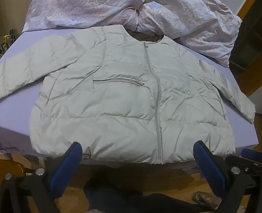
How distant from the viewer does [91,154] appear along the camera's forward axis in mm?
205

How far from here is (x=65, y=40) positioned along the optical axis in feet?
1.206

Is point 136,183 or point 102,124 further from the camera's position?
point 136,183

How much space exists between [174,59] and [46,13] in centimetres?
61.4

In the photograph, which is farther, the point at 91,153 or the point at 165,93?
the point at 165,93

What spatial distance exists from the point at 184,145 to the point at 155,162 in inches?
3.16

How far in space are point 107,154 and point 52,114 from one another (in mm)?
146

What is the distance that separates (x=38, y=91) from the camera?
11.76 inches

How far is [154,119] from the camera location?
0.293 metres

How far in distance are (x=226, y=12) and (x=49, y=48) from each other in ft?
2.695

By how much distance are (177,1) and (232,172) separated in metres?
0.649

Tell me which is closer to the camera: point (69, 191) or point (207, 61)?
point (207, 61)

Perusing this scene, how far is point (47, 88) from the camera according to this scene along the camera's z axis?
0.918ft

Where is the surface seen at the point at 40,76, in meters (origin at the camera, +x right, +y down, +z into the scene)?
(-0.253, -0.081, 0.301)

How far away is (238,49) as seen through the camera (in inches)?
40.53

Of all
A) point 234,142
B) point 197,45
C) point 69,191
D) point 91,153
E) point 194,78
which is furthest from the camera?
point 69,191

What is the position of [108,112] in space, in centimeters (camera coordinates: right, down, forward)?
(-4.5, 1.1, 26.6)

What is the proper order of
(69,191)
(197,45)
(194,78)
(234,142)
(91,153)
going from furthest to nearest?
1. (69,191)
2. (197,45)
3. (194,78)
4. (234,142)
5. (91,153)

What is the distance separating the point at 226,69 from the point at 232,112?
1.174 ft

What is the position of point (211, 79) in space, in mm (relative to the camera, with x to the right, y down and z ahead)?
(308, -104, 440)

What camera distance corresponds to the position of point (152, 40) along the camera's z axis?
511 mm

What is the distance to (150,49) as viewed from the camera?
0.474 meters

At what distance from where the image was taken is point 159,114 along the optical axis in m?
0.306
